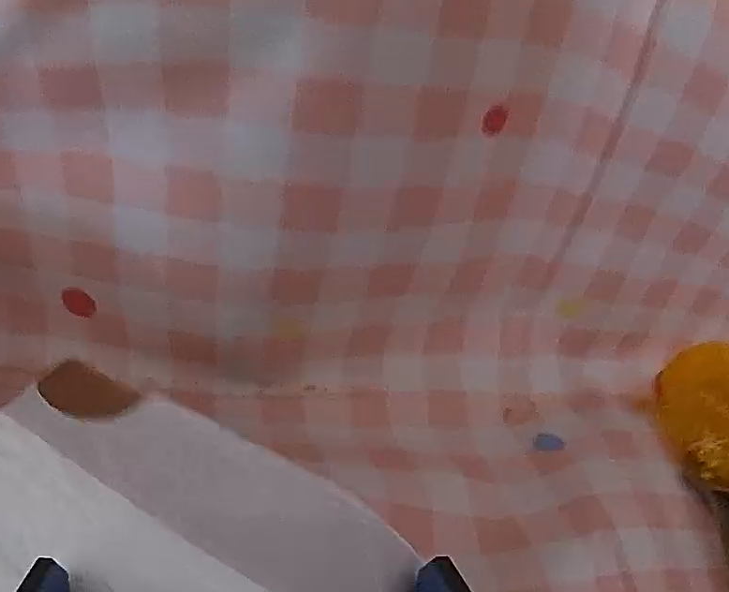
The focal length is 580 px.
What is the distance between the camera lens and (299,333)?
0.598 ft

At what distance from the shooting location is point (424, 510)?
0.157m

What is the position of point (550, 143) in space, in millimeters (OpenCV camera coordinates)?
(56, -46, 162)

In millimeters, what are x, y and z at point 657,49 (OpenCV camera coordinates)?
(88, -76, 144)

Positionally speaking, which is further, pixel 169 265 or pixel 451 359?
pixel 451 359

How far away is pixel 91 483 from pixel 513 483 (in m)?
0.128

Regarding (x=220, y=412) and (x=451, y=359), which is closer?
(x=220, y=412)

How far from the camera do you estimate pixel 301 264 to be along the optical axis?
16.4 centimetres

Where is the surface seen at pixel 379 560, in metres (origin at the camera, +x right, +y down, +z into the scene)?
(0.005, 0.056, 0.115)

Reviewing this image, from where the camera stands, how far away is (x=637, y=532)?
0.161 m

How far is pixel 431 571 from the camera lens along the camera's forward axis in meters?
0.104

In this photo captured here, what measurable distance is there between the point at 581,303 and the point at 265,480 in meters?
0.142

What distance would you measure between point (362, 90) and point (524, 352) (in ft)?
0.420

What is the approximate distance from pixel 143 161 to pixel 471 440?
135 millimetres

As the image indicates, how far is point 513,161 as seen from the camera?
0.163 metres

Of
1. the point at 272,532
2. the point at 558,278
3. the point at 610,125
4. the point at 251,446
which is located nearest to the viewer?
the point at 272,532

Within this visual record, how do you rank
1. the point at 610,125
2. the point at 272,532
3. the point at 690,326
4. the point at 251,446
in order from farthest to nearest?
the point at 690,326 > the point at 610,125 > the point at 251,446 > the point at 272,532

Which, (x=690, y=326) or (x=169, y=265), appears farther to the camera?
(x=690, y=326)

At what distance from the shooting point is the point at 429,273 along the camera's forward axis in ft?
0.603

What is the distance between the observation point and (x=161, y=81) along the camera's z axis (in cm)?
12.2

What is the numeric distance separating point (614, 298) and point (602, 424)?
0.048 metres

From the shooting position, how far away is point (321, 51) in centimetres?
12.3

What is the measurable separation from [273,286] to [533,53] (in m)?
0.100
